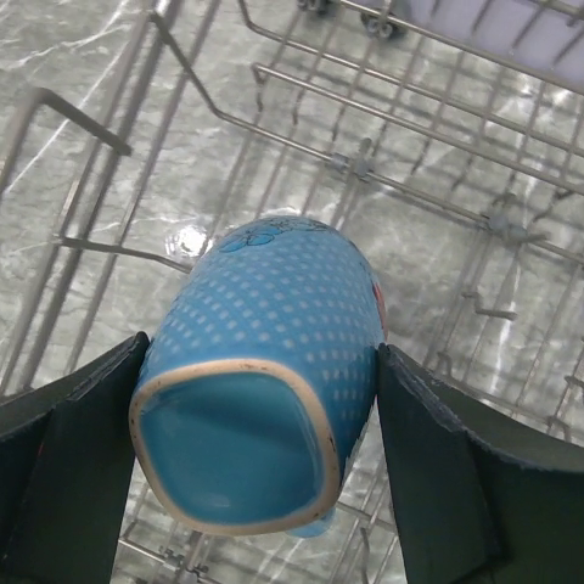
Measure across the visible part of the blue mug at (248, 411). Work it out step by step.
Physical size: about 10.1 cm
Edge pixels: (208, 532), (312, 220)
Apparent size = sqrt((312 - 208)^2 + (532 - 220)^2) = 329 px
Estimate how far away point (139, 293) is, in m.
0.37
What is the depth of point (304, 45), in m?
0.35
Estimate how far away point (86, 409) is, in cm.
9.9
